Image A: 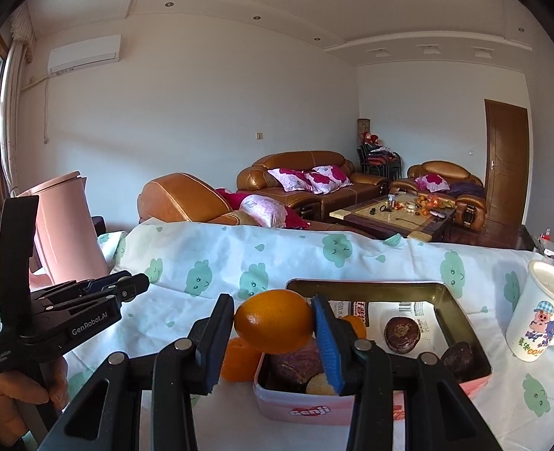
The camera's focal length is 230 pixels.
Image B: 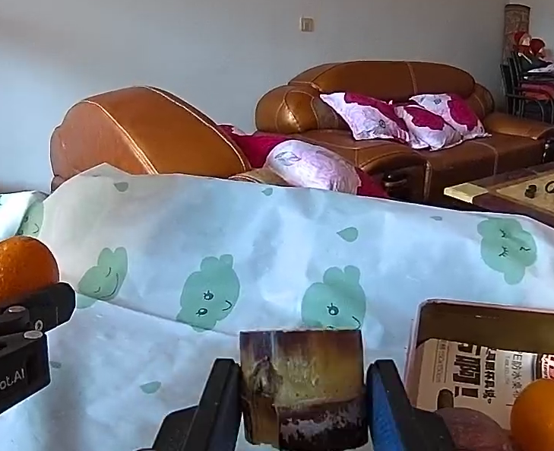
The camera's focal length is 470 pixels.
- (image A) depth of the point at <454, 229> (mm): 2397
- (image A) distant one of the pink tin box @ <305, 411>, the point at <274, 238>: point at <274, 238>
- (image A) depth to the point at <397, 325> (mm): 197
